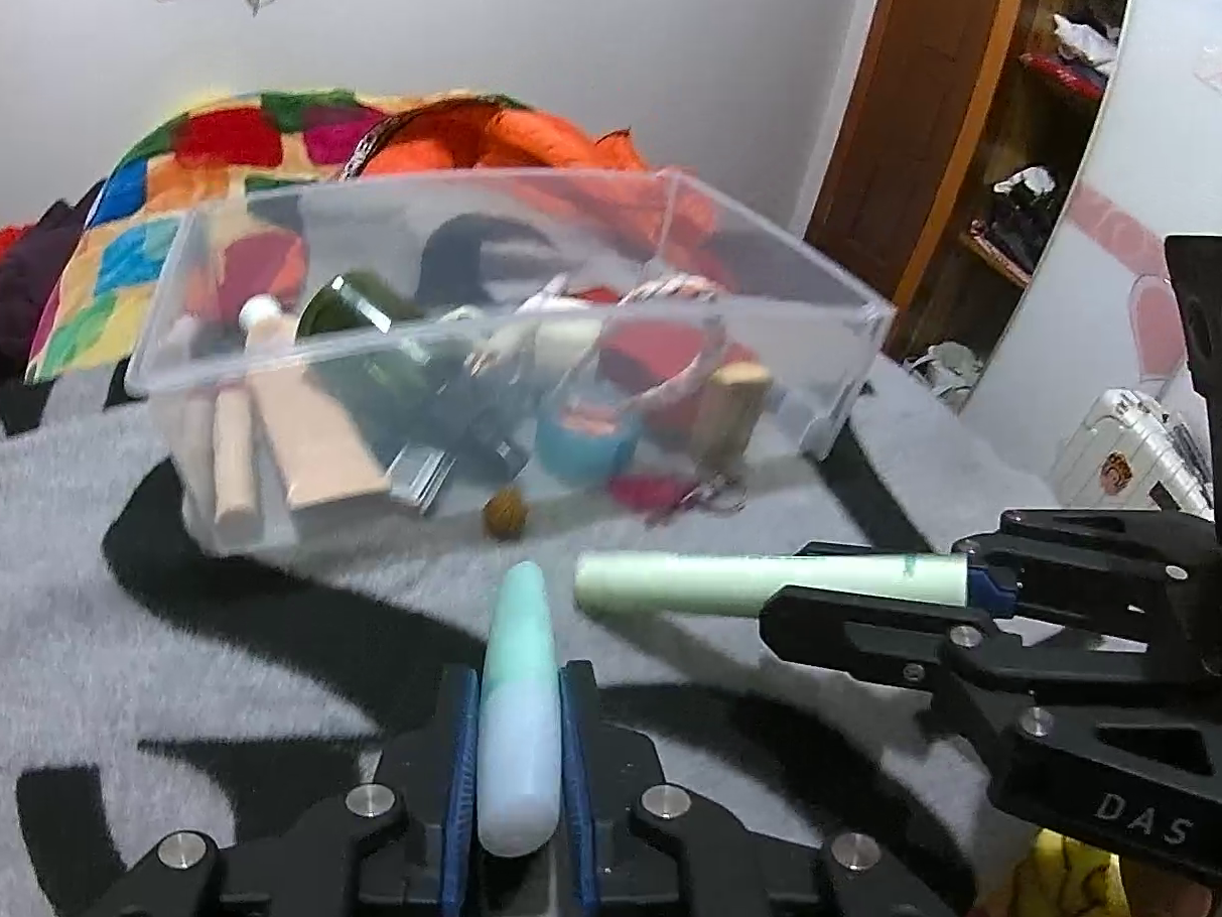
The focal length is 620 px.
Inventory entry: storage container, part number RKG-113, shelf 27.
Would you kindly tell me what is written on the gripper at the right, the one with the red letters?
The letters are actually white, reading "DAS".
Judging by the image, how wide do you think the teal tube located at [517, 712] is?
about 0.015 meters
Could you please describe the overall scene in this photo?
Two black grippers are working over a grey surface with bold black markings, each holding a pale tube-like object. Behind them is a clear plastic container with assorted items in it, including wooden pieces and something dark green. A colourful patchwork fabric, an orange item and some open shelves can be seen in the background.
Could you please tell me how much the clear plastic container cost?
I'm sorry, but the photo doesn't show what the container cost.
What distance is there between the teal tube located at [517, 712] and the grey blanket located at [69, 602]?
about 0.156 meters
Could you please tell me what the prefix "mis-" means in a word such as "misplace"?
The prefix "mis-" means wrongly or badly.
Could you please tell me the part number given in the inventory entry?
The part number given is RKG-113.
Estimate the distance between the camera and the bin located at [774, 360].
about 0.200 meters
